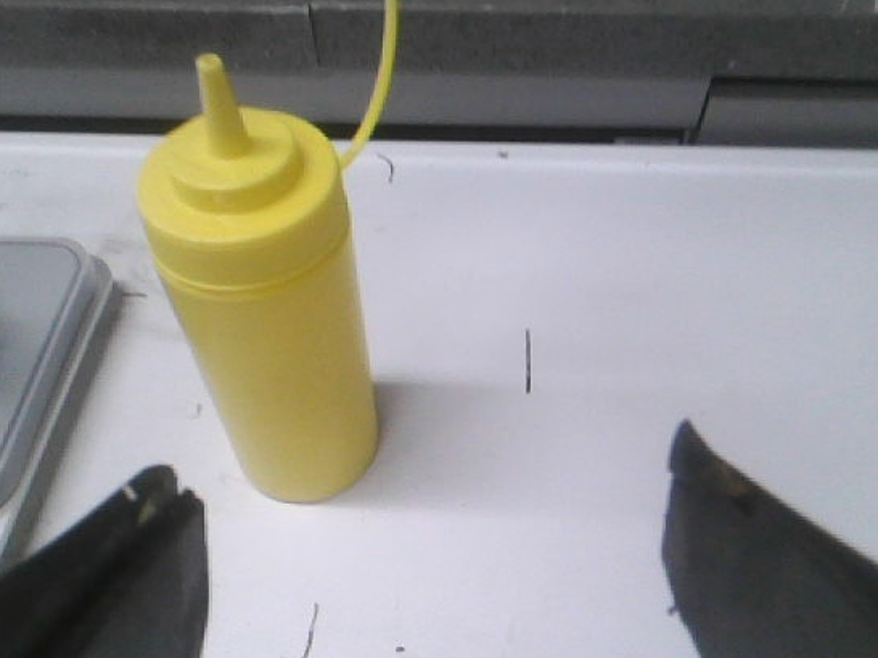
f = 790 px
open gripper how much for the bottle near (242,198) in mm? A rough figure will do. About 57 millimetres.
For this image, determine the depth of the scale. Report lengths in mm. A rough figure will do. About 365 millimetres.
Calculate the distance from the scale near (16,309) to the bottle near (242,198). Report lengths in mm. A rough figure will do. About 204 millimetres.
